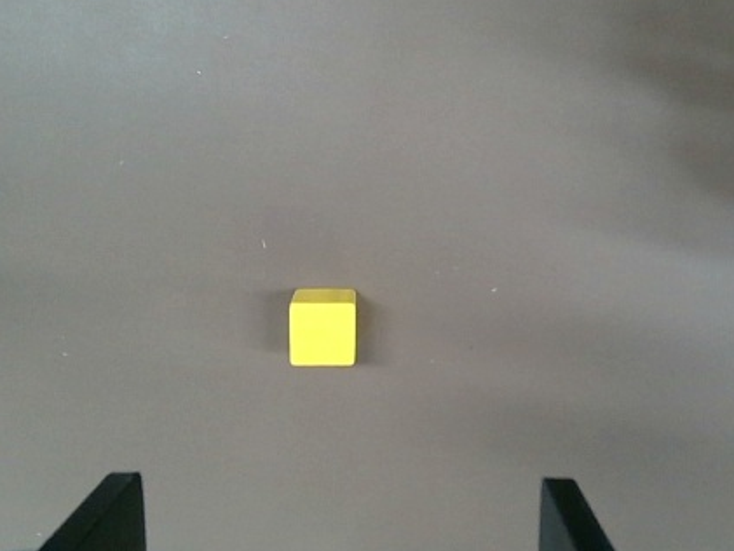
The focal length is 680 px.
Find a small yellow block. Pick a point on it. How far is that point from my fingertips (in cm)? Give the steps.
Where the fingertips would meet: at (348, 494), depth ≈ 16.4 cm
Small yellow block: at (321, 314), depth ≈ 51.0 cm
Ahead = object depth - fingertip depth = 51.0 - 16.4 = 34.6 cm
Right of the fingertips ≈ -4.3 cm
Down from the fingertips ≈ -1.0 cm
Distance = √(ahead² + right² + down²) = √(34.6² + (-4.3)² + (-1.0)²) = 34.9 cm
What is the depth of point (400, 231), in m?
0.549
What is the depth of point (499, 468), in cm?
58.6
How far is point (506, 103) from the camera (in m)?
0.531
